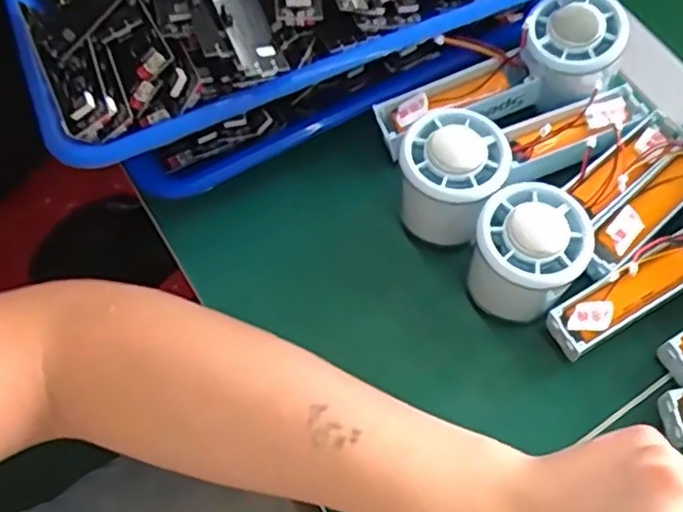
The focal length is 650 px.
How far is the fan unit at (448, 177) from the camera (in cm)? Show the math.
Endpoints: (455, 108), (455, 245)
True size ≈ 7.7 cm
Size in the image = 245 - 108 = 137 px
Depth = focal length * true size / size in the image = 650 * 7.7 / 137 = 36.5 cm
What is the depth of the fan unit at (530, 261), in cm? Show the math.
Endpoints: (530, 181), (530, 322)
True size ≈ 7.5 cm
Size in the image = 322 - 181 = 141 px
Depth = focal length * true size / size in the image = 650 * 7.5 / 141 = 34.6 cm
